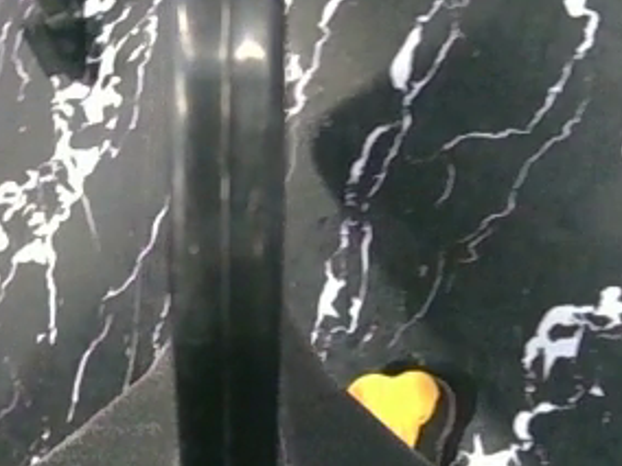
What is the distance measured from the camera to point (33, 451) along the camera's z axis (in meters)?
0.450

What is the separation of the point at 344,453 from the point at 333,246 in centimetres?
30.5

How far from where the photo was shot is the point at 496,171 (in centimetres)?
36.4

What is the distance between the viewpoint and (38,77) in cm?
48.6

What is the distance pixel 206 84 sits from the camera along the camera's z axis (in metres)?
0.063

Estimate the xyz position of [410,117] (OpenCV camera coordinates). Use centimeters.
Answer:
(3.9, -4.7, 38.3)

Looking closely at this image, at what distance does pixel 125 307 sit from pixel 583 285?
0.674ft

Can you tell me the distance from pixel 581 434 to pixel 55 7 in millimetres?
313

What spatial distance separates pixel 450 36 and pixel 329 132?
0.063m

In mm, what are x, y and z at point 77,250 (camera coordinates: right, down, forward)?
(-114, 8, 456)

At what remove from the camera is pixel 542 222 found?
1.157 feet

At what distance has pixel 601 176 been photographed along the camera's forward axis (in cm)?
34.5

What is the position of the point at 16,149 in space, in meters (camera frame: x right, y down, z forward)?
(-0.154, -0.043, 0.485)

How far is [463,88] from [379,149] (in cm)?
4.1

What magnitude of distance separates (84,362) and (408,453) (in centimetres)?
38.1

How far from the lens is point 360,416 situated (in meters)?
0.096

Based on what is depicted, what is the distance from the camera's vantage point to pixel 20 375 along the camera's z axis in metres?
0.462

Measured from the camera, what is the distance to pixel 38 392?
1.491ft
